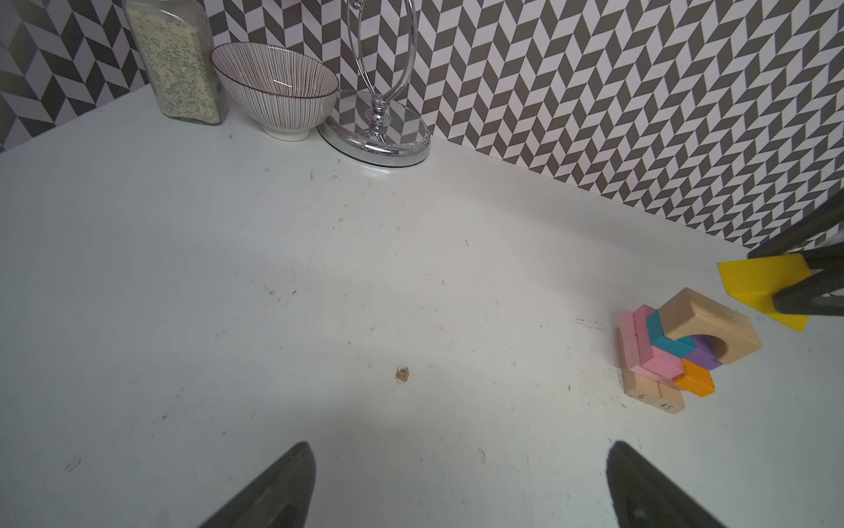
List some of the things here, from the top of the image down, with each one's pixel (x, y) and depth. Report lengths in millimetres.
glass jar: [173, 38]; 259 mm
striped bowl: [289, 93]; 361 mm
wooden arch block: [689, 312]; 236 mm
pink block: [630, 344]; 283 mm
blue block: [681, 348]; 250 mm
purple block: [703, 356]; 249 mm
pink block: [660, 362]; 251 mm
orange block: [696, 379]; 248 mm
beige wooden block: [639, 387]; 262 mm
beige wooden block: [671, 401]; 263 mm

